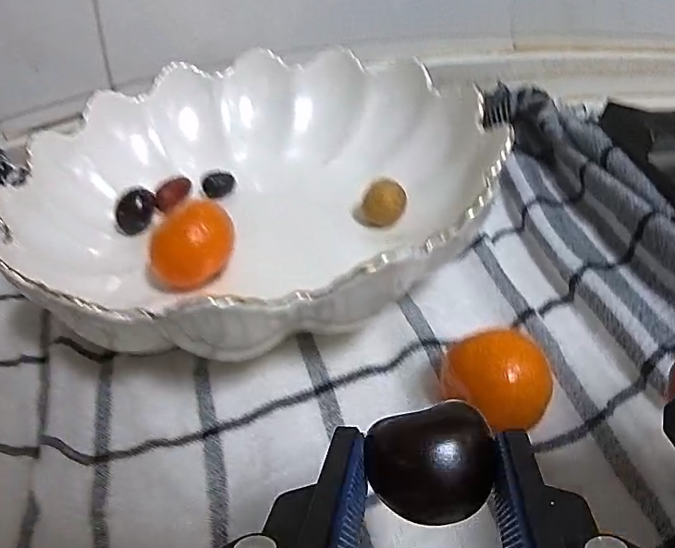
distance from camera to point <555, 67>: 0.465m
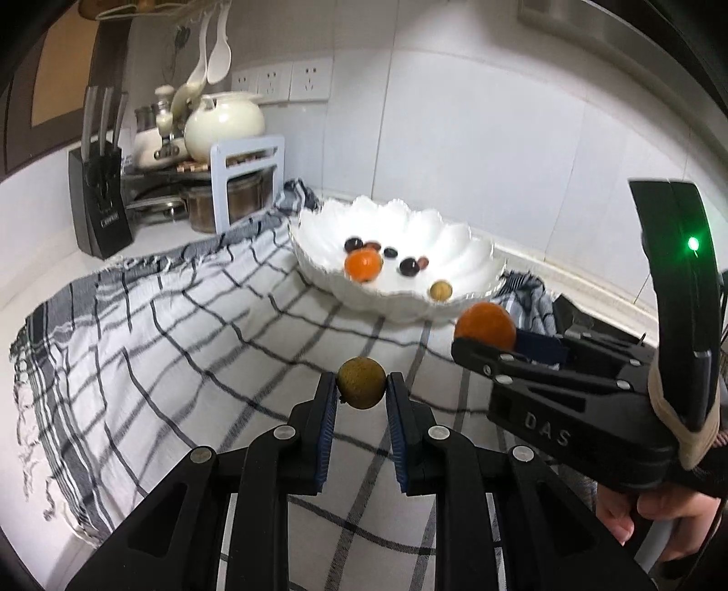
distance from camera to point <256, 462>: 0.061m
